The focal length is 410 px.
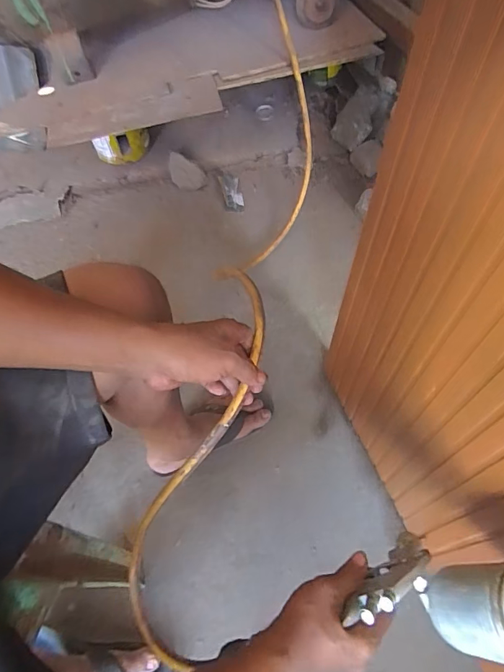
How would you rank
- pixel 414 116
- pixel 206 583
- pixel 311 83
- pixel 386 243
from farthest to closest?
1. pixel 311 83
2. pixel 206 583
3. pixel 386 243
4. pixel 414 116

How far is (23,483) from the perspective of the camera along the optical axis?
43.5cm

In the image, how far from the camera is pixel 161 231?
3.759ft

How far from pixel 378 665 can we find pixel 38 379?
672mm

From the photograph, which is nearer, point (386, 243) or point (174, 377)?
point (174, 377)

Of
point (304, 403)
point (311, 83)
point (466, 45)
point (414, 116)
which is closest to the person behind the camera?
point (466, 45)

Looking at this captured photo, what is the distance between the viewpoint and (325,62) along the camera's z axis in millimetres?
865

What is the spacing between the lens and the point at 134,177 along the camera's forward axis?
1.19 m

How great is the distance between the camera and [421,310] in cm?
50.6

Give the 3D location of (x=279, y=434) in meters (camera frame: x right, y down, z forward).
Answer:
(0.061, 0.192, 0.875)

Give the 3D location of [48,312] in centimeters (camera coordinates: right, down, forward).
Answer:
(-17.3, -2.5, 36.2)

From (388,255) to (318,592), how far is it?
1.292 feet

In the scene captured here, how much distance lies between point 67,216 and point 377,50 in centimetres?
92.5

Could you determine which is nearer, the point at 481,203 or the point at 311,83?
the point at 481,203

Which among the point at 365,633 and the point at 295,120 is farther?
the point at 295,120

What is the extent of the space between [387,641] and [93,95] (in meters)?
1.19

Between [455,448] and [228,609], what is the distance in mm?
482

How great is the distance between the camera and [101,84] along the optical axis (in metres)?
0.92

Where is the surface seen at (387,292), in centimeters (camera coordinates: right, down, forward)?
(19.2, -6.7, 56.6)

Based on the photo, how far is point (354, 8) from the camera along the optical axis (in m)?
0.90

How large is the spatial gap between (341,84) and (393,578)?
48.85 inches

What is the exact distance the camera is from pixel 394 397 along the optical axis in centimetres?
63.1

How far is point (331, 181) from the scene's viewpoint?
1177 mm
